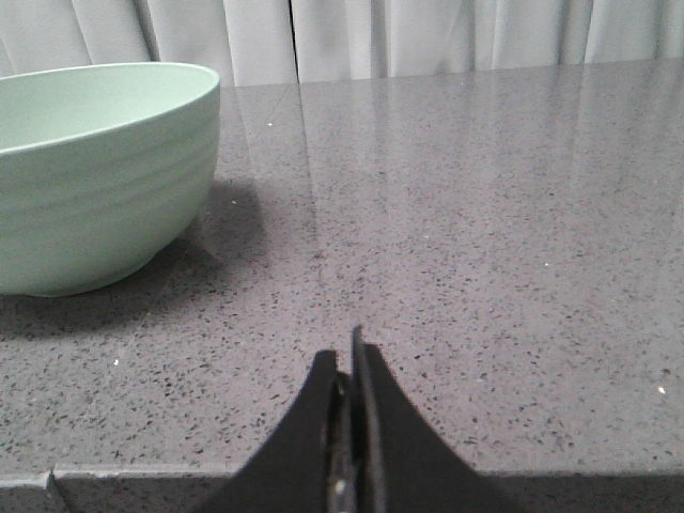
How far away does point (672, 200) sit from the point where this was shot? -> Looks like 34 cm.
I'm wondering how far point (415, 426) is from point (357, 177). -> Roughly 34 cm in a straight line.
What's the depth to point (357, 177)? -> 42 cm, roughly.
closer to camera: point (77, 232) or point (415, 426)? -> Point (415, 426) sits closer.
